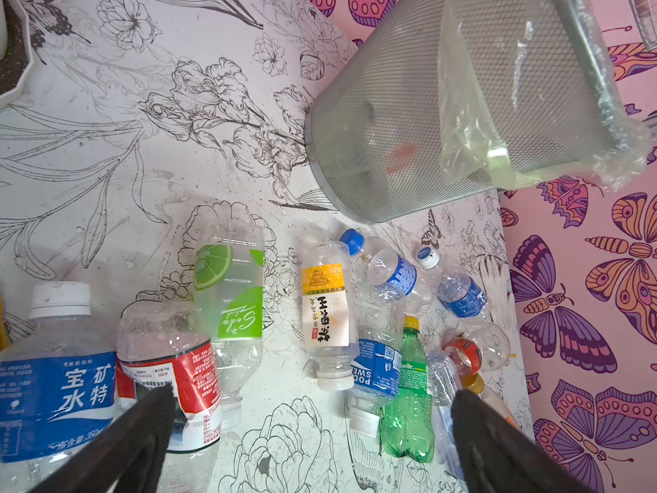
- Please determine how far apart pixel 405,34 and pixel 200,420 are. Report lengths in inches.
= 13.5
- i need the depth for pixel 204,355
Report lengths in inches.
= 7.6
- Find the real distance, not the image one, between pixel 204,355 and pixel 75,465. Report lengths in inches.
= 5.5
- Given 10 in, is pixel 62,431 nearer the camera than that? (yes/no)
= yes
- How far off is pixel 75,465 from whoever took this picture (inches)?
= 2.3
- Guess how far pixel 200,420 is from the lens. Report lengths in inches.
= 7.3
